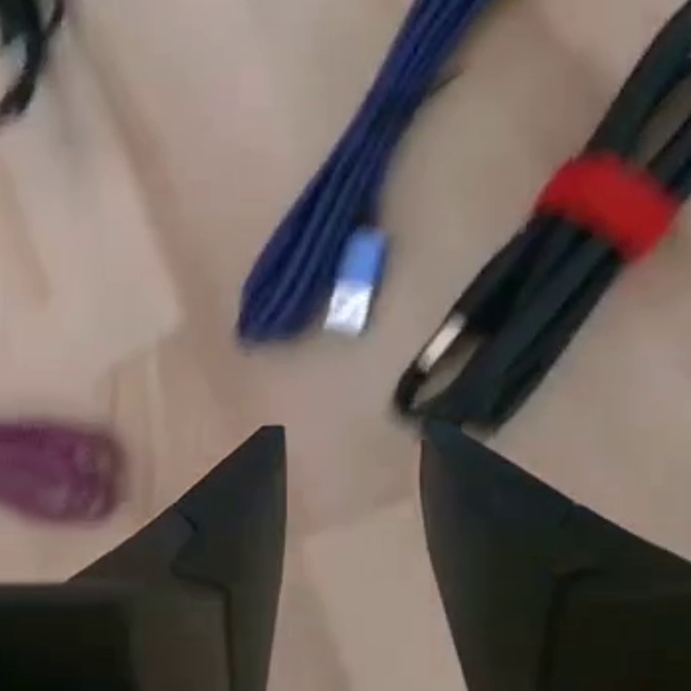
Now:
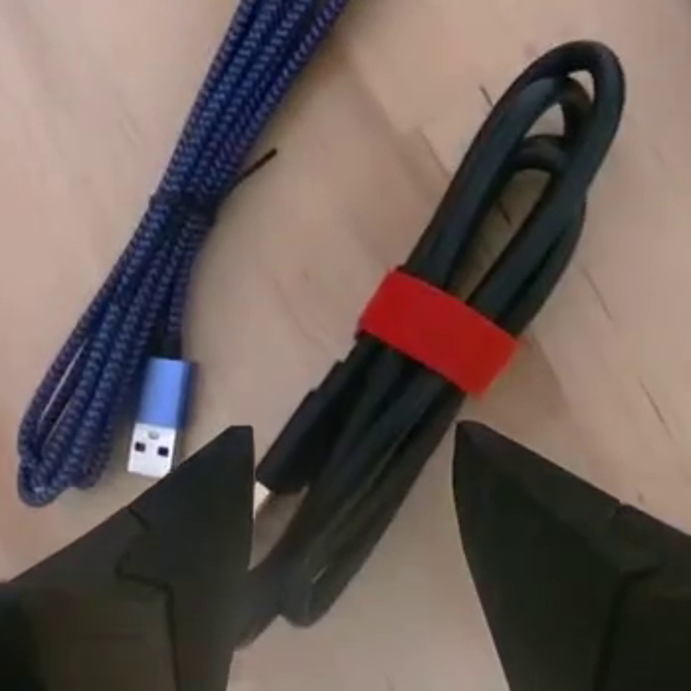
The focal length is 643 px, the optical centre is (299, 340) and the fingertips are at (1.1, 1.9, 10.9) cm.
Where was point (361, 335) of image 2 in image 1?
[540, 209]
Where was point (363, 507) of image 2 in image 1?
[527, 356]
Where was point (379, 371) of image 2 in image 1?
[552, 241]
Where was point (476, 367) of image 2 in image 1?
[639, 234]
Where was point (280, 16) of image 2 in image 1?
out of view
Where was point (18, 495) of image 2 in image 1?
[235, 344]
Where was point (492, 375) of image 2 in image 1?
[653, 241]
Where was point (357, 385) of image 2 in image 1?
[534, 253]
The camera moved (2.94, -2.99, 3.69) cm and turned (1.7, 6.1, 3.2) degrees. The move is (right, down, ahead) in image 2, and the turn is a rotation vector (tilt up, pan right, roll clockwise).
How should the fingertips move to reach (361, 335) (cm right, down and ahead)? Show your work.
In image 1: (540, 209)
Lens distortion: small
Corrected for the turn = (540, 209) rotated by (-1.7, -6.1, -3.2) degrees = (457, 222)
Disparity in y = 222 - 335 = -113 px
Pixels from centre = 222 - 340 = -118 px
Depth = (focal length * move down - pixels from centre * move ahead) / disparity = (643 * (-2.99) - (-118) * 3.69) / (-113) = (-1922.57 - (-435.42)) / (-113) = -1487.15 / (-113) = 13.2 cm
Right of the camera = (x - centre x) * depth / focal length = (361 - 299) * 13.2 / 643 = 1.3 cm
Down from the camera = (y - centre y) * depth / focal length = (335 - 340) * 13.2 / 643 = -0.1 cm
Offset = (right, down, depth) - fingertips = (1.3, -0.1, 13.2) - (1.1, 1.9, 10.9) = (0.2, -2.0, 2.3) cm
Between the fingers? no
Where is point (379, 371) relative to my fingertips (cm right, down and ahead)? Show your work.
In image 1: (552, 241)
Lens distortion: small
Corrected for the turn = (552, 241) rotated by (-1.7, -6.1, -3.2) degrees = (470, 252)
Disparity in y = 252 - 371 = -119 px
Pixels from centre = 252 - 340 = -88 px
Depth = (focal length * move down - pixels from centre * move ahead) / disparity = (643 * (-2.99) - (-88) * 3.69) / (-119) = (-1922.57 - (-324.72)) / (-119) = -1597.85 / (-119) = 13.4 cm
Right of the camera = (x - centre x) * depth / focal length = (379 - 299) * 13.4 / 643 = 1.7 cm
Down from the camera = (y - centre y) * depth / focal length = (371 - 340) * 13.4 / 643 = 0.6 cm
Offset = (right, down, depth) - fingertips = (1.7, 0.6, 13.4) - (1.1, 1.9, 10.9) = (0.6, -1.3, 2.5) cm
Between the fingers? no
